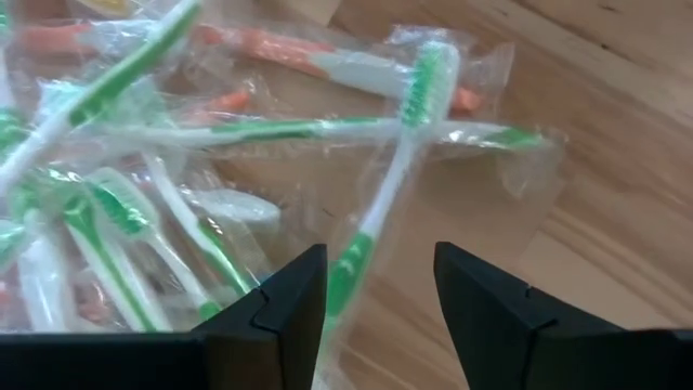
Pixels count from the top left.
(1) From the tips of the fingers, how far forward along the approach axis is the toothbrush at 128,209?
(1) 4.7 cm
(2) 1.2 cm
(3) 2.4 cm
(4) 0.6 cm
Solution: (3)
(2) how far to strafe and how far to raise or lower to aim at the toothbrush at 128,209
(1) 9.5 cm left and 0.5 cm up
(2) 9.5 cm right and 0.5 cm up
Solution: (1)
